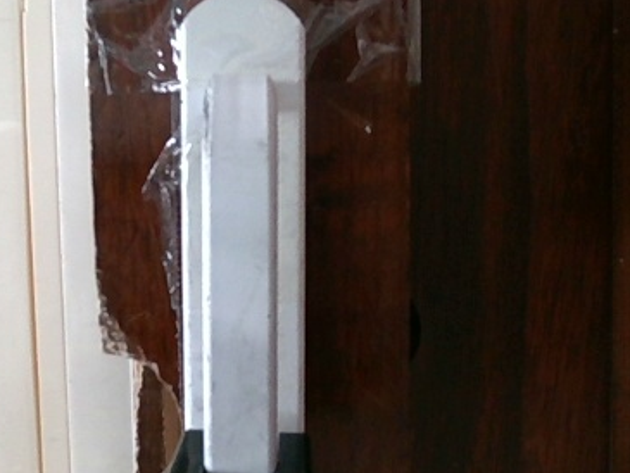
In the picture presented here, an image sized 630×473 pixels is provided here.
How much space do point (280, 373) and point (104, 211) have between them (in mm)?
67

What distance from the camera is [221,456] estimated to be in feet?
0.463

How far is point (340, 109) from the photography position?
0.590 ft

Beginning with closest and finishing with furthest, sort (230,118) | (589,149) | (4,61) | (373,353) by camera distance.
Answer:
(230,118) → (373,353) → (4,61) → (589,149)

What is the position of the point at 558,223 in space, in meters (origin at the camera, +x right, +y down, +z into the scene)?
(0.102, -0.006, 0.285)

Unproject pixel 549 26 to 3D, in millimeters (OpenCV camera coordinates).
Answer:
(96, -86, 275)

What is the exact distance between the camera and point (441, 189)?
0.909 ft

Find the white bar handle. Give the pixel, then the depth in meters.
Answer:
(242,280), 0.142 meters

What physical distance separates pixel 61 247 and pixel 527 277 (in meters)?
0.193

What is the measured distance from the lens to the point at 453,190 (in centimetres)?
27.8

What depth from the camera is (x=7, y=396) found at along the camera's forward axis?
0.889 ft

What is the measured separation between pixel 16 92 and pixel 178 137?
0.385 ft

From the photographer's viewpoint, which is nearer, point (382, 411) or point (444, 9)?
point (382, 411)

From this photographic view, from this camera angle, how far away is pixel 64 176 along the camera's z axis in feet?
0.865

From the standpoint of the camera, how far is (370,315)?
0.186 metres

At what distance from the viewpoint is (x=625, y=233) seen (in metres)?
0.288

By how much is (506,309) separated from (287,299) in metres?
0.155

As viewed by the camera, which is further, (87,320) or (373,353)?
(87,320)
